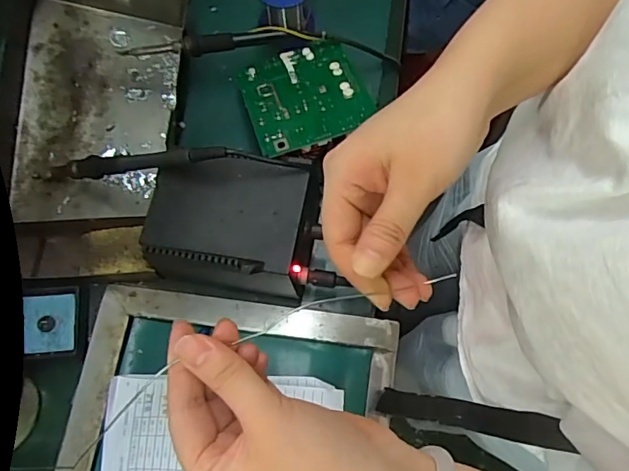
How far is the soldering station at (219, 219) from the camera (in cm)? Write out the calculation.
Edges: (140, 239), (313, 239)
Physical size across the view ≈ 16.6 cm
Apparent size = 313 − 140 = 173 px
Focal length ≈ 500 px
Depth = focal length × physical size / apparent size = 500 × 16.6 / 173 = 48.0 cm
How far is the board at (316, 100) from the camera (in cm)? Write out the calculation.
Edges: (250, 124), (363, 85)
Physical size across the view ≈ 12.5 cm
Apparent size = √((363 − 250)² + (124 − 85)²) = 120 px
Depth = focal length × physical size / apparent size = 500 × 12.5 / 120 = 52.1 cm
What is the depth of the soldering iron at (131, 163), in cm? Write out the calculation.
Edges: (49, 170), (225, 157)
Physical size across the view ≈ 16.8 cm
Apparent size = √((225 − 49)² + (170 − 157)²) = 176 px
Depth = focal length × physical size / apparent size = 500 × 16.8 / 176 = 47.7 cm
